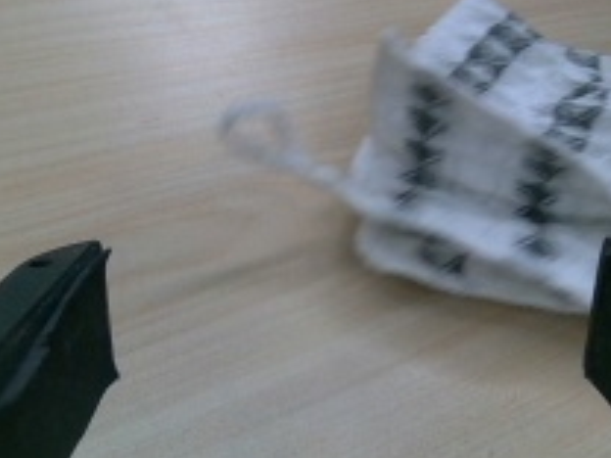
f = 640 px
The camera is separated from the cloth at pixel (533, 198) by 0.18 meters.
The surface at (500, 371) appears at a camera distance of 0.17 meters.
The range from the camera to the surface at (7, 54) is 0.22 meters.
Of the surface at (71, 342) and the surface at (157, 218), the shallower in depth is the surface at (71, 342).
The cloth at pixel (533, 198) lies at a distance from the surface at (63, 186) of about 0.14 meters.
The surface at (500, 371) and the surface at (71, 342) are 0.13 meters apart.
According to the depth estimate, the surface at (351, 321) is 0.18 meters from the camera.
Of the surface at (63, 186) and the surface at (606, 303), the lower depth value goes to the surface at (606, 303).
